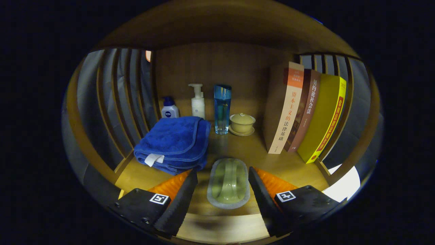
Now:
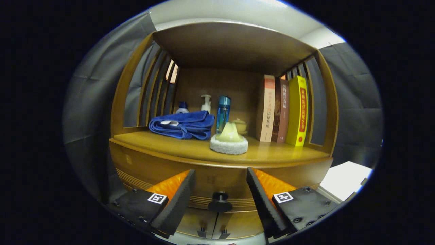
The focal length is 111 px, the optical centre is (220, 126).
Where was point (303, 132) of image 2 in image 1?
[320, 151]
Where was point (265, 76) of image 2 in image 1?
[291, 65]
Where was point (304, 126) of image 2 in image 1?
[324, 145]
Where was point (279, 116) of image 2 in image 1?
[298, 123]
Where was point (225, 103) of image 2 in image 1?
[223, 97]
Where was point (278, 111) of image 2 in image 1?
[299, 116]
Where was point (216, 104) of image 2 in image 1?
[211, 95]
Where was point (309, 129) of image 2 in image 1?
[328, 147]
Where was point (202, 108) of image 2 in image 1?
[193, 103]
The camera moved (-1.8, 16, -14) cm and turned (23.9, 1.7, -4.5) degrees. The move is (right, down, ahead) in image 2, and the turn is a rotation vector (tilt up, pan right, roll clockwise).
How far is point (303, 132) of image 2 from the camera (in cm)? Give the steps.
In image 1: (320, 151)
Lens distortion: too large to triangulate
Depth ≈ 30.5 cm
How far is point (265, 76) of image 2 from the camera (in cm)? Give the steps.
In image 1: (291, 65)
Lens distortion: too large to triangulate
Depth ≈ 37.0 cm
